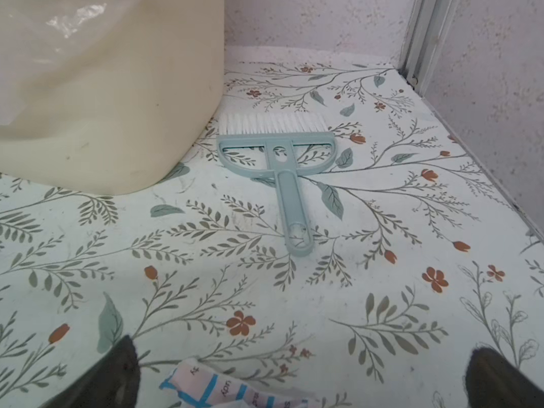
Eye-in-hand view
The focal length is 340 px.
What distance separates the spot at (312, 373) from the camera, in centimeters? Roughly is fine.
That's 18 cm.
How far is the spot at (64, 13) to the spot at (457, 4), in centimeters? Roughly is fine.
They're about 45 cm apart.
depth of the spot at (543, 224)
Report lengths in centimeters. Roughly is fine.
Depth: 31 cm.
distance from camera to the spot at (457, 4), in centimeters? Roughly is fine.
I'd say 40 cm.
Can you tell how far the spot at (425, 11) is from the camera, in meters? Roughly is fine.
Maybe 0.43 m.
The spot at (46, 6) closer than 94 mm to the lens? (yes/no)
no
